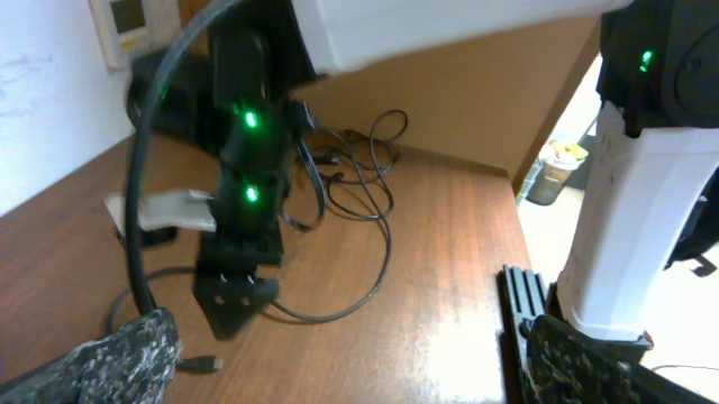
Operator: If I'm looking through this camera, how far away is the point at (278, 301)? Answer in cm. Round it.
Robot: 48 cm
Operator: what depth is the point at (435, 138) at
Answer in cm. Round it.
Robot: 85 cm
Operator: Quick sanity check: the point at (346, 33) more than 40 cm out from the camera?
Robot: no
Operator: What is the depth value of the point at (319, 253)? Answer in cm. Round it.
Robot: 56 cm
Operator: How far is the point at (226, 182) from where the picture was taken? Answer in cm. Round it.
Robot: 28 cm
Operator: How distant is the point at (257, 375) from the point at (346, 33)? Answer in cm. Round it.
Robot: 36 cm
